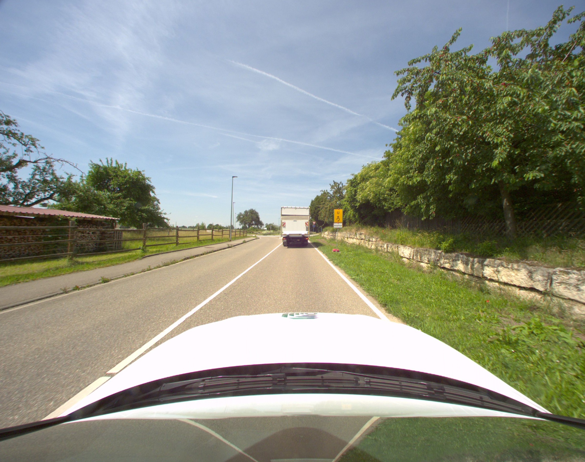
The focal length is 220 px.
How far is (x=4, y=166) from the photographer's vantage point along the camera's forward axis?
14.0m

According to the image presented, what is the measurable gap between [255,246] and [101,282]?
15.5 metres

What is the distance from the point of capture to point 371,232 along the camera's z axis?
52.4ft

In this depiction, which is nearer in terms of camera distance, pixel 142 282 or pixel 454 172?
pixel 454 172

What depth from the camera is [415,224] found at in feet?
44.6

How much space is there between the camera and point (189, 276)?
7.53 m

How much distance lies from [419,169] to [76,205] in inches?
1012

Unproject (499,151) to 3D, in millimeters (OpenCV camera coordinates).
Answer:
(4342, -1649, 4676)

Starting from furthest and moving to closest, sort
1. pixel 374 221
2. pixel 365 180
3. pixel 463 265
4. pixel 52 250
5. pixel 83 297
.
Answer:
pixel 374 221 > pixel 365 180 > pixel 52 250 > pixel 463 265 > pixel 83 297

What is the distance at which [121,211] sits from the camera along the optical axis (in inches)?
818

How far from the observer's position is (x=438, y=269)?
696cm

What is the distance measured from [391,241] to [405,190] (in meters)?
3.14

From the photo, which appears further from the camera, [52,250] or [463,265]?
[52,250]

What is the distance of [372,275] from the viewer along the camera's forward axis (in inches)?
289

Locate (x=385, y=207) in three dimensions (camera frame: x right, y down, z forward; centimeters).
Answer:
(673, -168, 1655)

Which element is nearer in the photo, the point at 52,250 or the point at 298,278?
the point at 298,278

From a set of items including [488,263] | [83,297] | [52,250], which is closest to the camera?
[83,297]

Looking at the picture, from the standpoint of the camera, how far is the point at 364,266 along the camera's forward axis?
878 centimetres

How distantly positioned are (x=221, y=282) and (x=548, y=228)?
31.8 ft

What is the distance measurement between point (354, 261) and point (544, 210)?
20.5 feet

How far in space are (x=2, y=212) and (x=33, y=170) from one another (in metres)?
8.63

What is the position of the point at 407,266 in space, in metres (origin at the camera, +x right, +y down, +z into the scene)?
(4.72, 1.56, 9.32)

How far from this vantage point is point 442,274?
6.86 m
